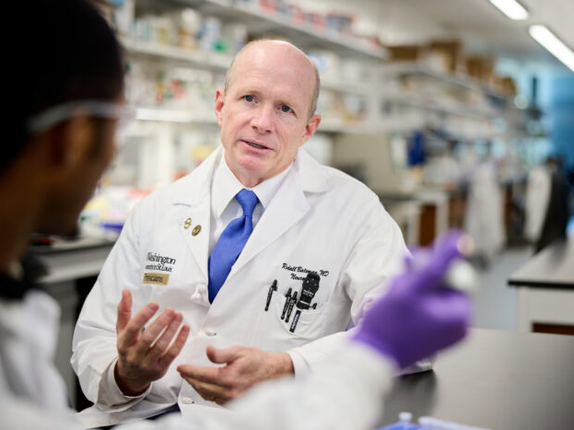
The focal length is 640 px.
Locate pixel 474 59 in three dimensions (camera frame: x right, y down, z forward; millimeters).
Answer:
(2939, -2447, 10008)

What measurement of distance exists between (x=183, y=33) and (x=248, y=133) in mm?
2618

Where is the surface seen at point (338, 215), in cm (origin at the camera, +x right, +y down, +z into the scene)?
(14, 0, 173)

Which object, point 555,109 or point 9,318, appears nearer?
point 9,318

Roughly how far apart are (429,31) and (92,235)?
9.14m

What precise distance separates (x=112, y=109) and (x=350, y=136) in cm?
581

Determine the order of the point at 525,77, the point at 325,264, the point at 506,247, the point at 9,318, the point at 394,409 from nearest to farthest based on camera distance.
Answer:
1. the point at 9,318
2. the point at 394,409
3. the point at 325,264
4. the point at 506,247
5. the point at 525,77

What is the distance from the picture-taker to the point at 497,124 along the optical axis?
42.1 feet

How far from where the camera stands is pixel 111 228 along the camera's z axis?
127 inches

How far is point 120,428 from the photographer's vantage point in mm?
794

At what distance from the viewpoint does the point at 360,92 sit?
668 cm

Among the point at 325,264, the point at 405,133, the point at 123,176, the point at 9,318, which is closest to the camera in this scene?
the point at 9,318

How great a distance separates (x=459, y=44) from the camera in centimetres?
882

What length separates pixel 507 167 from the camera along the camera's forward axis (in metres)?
11.2

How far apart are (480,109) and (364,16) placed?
254 centimetres

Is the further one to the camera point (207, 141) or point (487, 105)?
point (487, 105)

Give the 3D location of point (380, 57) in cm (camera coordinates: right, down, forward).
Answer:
(99, -168, 681)

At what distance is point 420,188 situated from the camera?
7503mm

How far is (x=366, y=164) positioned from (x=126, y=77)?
560 centimetres

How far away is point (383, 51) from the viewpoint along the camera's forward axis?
749 centimetres

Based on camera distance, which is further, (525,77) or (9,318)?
(525,77)

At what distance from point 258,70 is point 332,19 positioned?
4.60 metres

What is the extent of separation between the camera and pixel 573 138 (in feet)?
59.1
